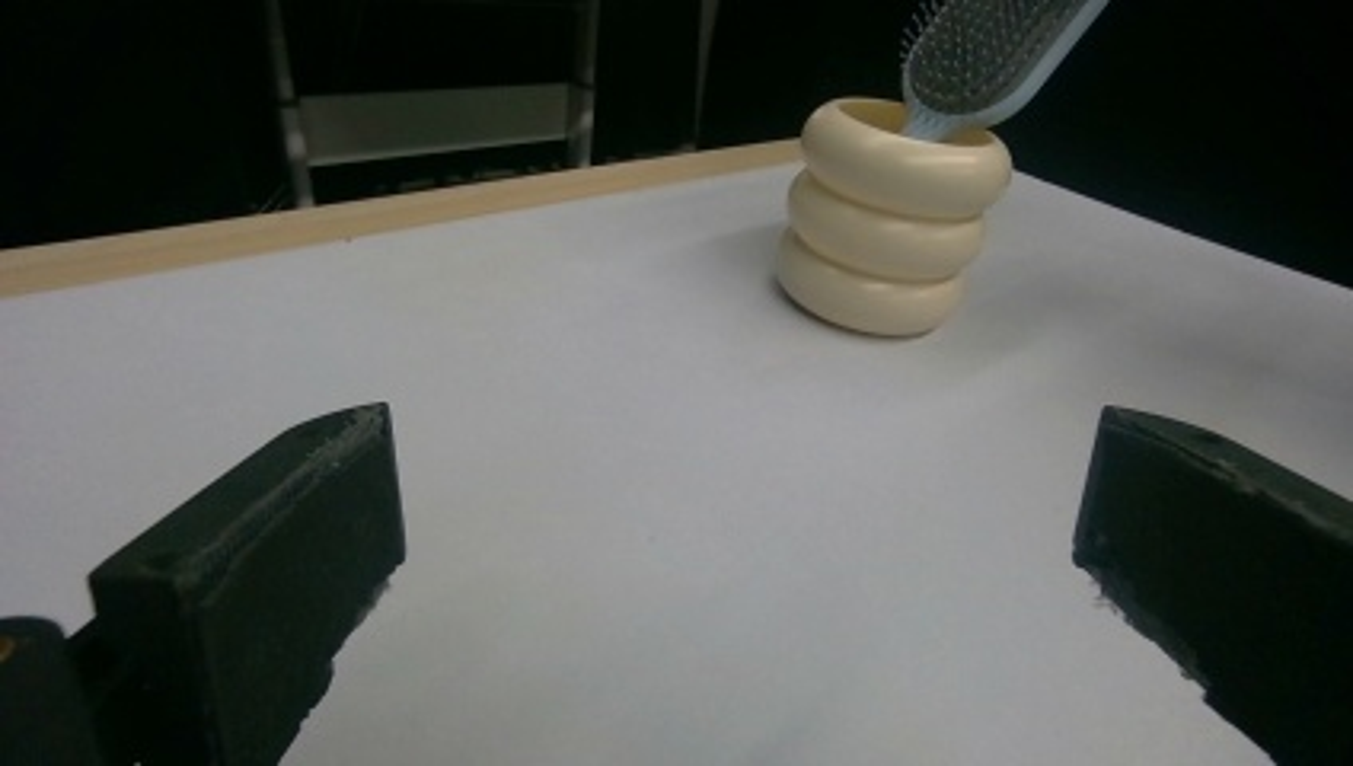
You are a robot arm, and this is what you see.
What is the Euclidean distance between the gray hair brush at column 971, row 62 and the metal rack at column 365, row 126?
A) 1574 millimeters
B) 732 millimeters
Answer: A
